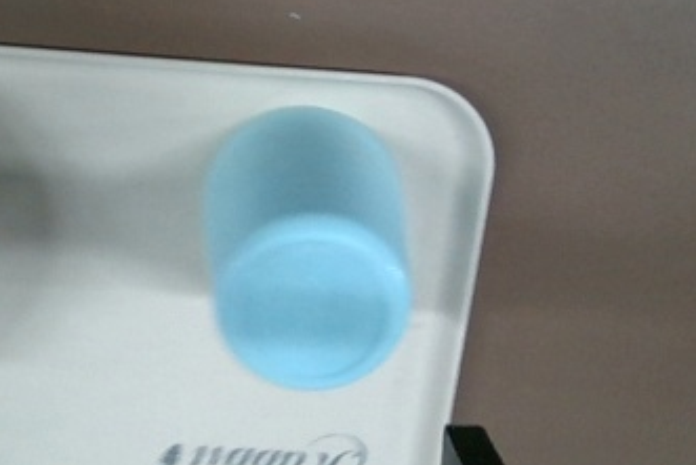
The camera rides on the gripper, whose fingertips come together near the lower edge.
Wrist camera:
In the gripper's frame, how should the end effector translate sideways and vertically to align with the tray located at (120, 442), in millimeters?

In the tool frame, pointing the fingers straight at the tray located at (120, 442) calls for a shift of 47 millimeters to the left and 83 millimeters down.

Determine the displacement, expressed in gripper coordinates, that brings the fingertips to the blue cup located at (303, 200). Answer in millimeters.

Go 24 millimeters to the right, 36 millimeters up and 79 millimeters forward.

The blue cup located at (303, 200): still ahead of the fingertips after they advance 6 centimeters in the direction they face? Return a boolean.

true

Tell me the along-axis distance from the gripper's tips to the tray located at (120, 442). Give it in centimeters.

17.2 centimeters or so.

